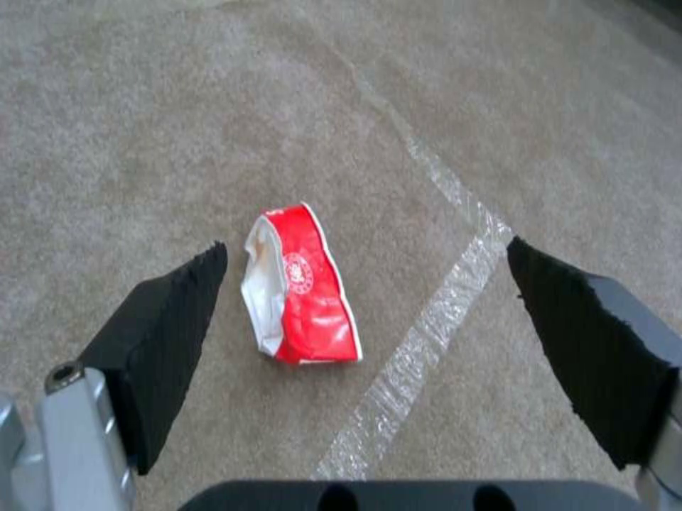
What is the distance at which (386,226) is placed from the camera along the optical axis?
0.454 meters

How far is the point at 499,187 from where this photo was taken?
1.766 feet

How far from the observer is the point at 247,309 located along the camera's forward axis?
1.186ft

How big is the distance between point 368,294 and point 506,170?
1.044 feet

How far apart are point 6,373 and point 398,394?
351 millimetres

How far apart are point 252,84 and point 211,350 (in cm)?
32.6

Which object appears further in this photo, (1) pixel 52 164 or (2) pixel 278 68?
(2) pixel 278 68

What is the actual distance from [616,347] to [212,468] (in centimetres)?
30.0

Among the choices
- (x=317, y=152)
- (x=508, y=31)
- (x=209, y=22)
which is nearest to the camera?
(x=317, y=152)

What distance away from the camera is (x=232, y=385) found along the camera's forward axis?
326mm

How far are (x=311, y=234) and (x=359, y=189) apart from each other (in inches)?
4.37

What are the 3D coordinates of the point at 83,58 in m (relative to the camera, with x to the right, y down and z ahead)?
(-0.358, -0.207, 0.473)

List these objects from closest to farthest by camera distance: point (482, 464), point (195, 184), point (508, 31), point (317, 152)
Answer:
1. point (482, 464)
2. point (195, 184)
3. point (317, 152)
4. point (508, 31)

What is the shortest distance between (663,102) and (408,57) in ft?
2.125

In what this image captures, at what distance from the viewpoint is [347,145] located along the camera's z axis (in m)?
0.505

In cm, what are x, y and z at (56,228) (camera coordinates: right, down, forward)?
(-29.8, -2.3, 35.7)

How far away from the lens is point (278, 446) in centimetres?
31.1

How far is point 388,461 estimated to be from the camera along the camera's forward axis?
0.325 m

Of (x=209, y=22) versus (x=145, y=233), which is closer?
(x=145, y=233)

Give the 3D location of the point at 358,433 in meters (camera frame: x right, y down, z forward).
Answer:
(0.015, 0.127, 0.331)

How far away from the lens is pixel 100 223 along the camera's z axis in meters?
0.370

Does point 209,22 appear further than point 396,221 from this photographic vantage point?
Yes

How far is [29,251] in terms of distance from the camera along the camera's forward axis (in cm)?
34.0
